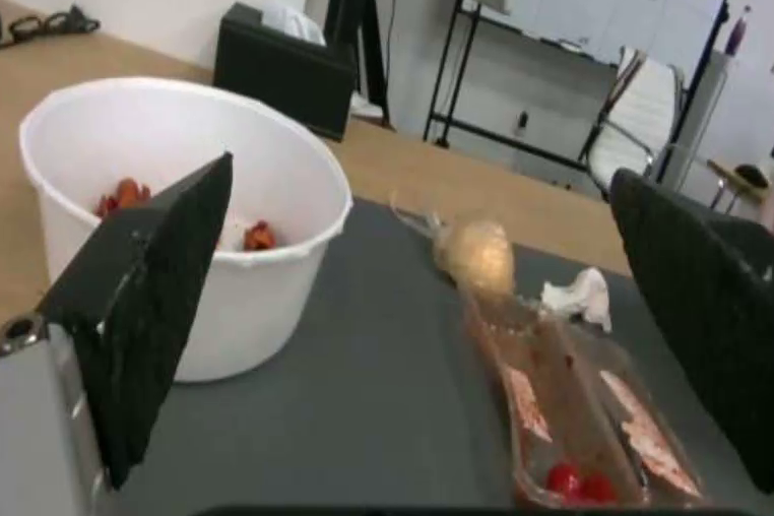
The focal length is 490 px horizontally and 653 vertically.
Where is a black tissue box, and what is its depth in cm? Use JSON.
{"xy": [302, 78], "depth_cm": 72.2}
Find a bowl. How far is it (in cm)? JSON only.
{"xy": [95, 134], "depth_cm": 40.4}
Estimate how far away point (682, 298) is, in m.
0.094
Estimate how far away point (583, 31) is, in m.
2.981
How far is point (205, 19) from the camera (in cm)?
80.4
